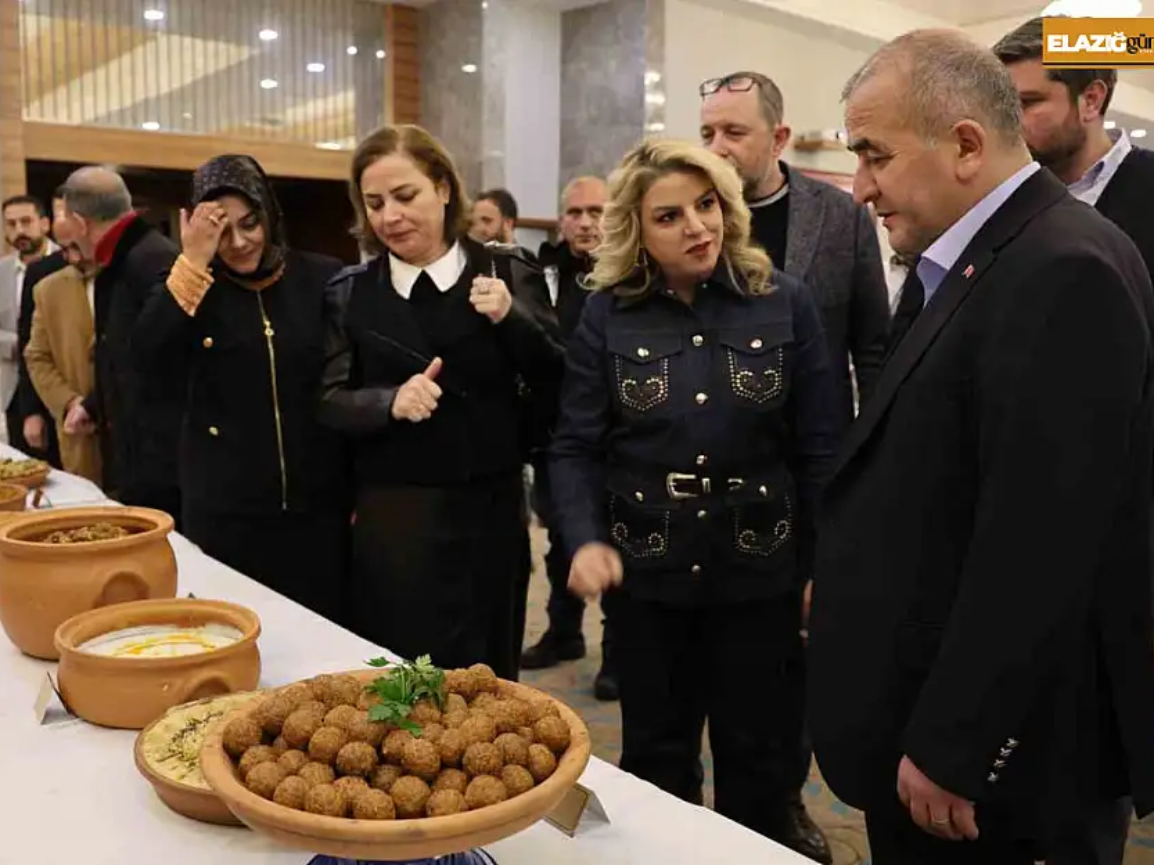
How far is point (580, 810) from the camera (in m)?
1.01
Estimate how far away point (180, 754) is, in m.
1.00
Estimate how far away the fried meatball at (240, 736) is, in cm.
86.9
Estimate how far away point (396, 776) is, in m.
0.81
